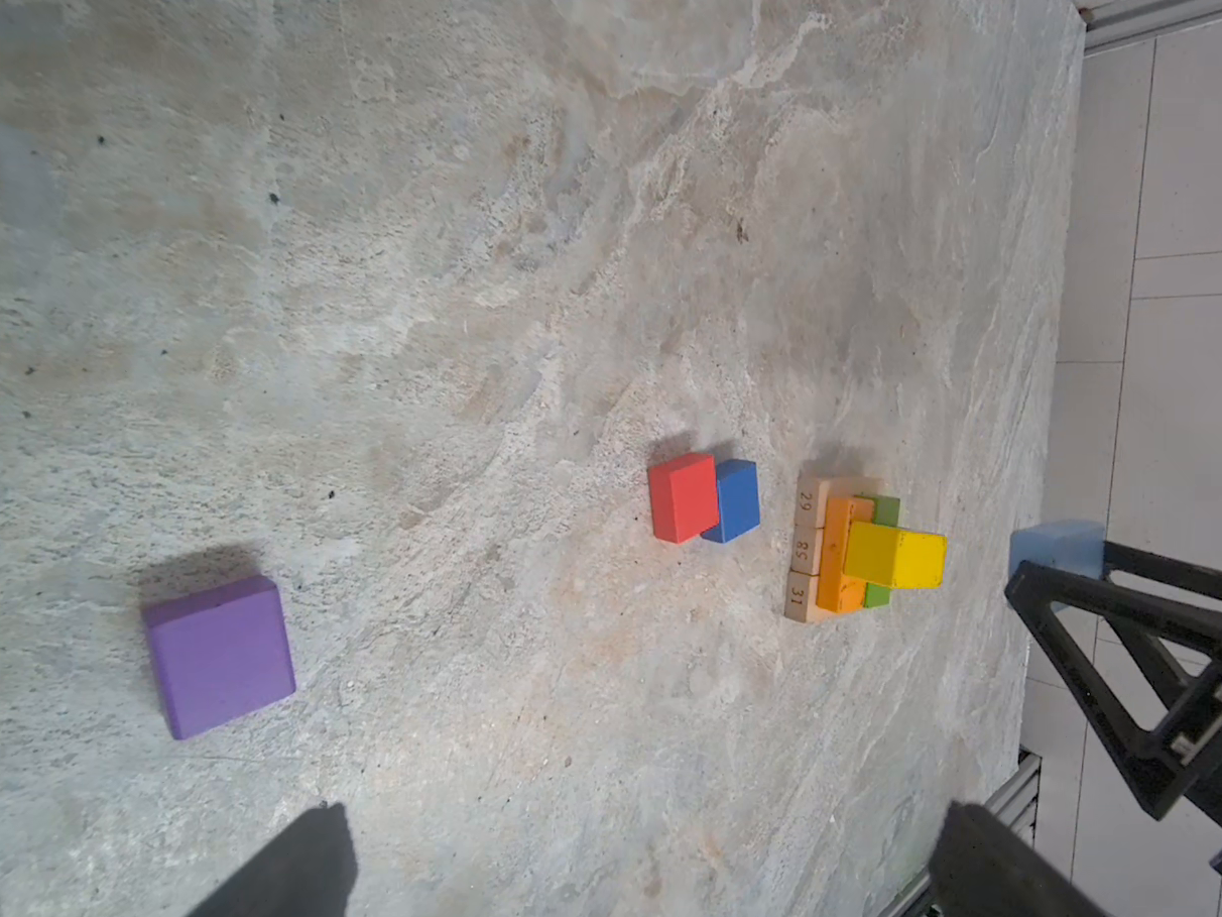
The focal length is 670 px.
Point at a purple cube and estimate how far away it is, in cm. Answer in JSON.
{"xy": [218, 638], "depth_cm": 17.4}
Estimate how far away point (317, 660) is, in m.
0.206
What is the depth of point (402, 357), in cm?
21.7
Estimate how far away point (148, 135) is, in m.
0.167
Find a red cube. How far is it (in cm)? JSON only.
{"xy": [682, 478], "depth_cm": 29.3}
